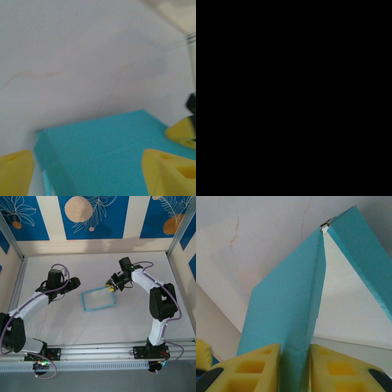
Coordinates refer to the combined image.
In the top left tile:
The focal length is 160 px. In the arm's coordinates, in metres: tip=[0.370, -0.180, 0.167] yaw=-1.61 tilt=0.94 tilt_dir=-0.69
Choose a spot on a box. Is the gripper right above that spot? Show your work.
Box: pixel (105, 151)
Where the gripper would land: (13, 147)
Gap right in the image ≈ 0.078 m
Gap up in the image ≈ -0.003 m
Image right, in the arm's axes = (cos(yaw), sin(yaw)) = (cos(-1.61), sin(-1.61)) = (-0.039, -0.999)
Image up, in the arm's axes = (-sin(yaw), cos(yaw)) = (0.999, -0.039)
Move = gap right × image right + gap up × image up = 0.078 × (-0.039, -0.999) + (-0.003) × (0.999, -0.039) = (-0.006, -0.078) m
Target = tip + move = (0.370, -0.180) + (-0.006, -0.078) = (0.364, -0.258) m
Distance to move = √((-0.006)² + (-0.078)²) = 0.078 m
Lined up (within 0.02 m)? 0.078 ≥ 0.02, so no
